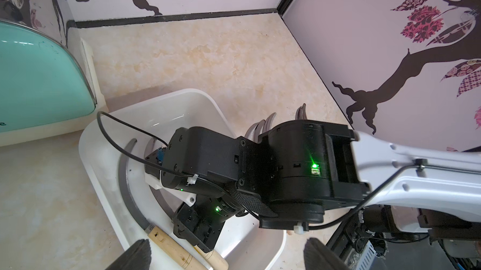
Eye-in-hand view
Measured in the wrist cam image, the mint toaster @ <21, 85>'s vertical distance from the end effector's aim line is two inches up.
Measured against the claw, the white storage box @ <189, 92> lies left.
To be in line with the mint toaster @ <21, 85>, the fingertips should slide nine inches to the left.
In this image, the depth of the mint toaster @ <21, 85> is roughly eight inches.
